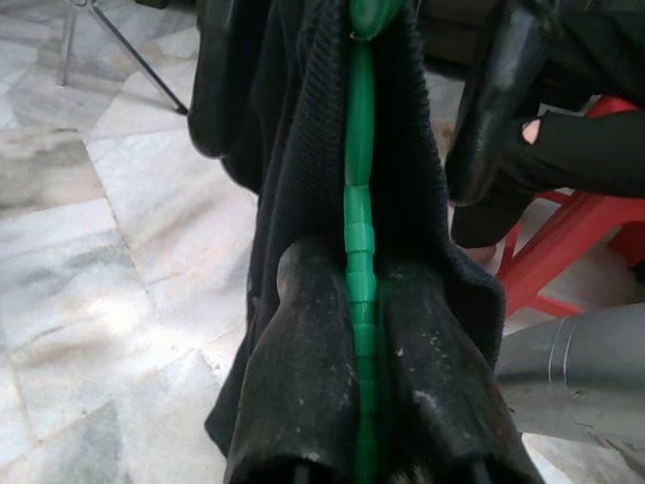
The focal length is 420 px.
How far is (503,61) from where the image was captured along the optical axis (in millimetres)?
97

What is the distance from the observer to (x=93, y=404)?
76.1 cm

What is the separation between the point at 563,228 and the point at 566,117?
200 millimetres

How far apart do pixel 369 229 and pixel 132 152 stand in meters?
1.20

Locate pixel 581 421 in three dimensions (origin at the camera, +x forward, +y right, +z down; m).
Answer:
(0.310, 0.194, 0.135)

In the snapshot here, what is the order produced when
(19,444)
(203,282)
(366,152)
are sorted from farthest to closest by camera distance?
(203,282), (19,444), (366,152)

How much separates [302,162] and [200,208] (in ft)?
3.29

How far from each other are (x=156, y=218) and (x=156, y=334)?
302mm

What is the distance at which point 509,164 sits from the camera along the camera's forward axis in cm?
59.8

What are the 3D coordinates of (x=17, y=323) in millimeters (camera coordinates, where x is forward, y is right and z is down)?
(837, -622, 165)

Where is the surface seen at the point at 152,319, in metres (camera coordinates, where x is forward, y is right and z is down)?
(0.866, -0.356, 0.162)

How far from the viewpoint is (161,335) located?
33.34 inches

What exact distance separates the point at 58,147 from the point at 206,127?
1235mm

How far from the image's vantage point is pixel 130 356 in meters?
0.82

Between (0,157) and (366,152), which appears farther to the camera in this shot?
(0,157)

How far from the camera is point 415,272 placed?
0.255 feet

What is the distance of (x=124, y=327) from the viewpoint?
0.85m

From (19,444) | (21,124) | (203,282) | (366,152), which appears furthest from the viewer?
(21,124)

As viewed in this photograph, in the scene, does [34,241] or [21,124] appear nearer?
[34,241]

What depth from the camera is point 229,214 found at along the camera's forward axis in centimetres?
103.4

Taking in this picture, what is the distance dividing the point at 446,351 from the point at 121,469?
2.725ft

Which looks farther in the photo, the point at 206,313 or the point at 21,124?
the point at 21,124

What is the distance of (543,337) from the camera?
1.118ft
